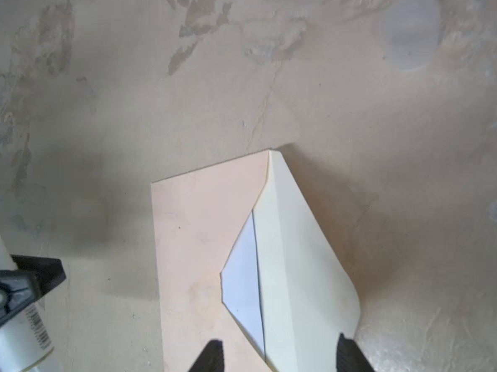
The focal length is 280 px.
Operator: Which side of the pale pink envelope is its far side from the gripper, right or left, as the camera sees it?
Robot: left
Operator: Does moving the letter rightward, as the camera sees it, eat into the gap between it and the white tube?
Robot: no
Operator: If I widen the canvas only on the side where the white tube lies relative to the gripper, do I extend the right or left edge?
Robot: left
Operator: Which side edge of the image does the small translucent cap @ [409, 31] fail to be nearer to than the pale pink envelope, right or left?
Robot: left
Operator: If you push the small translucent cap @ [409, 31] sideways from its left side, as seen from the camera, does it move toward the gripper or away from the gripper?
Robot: away from the gripper
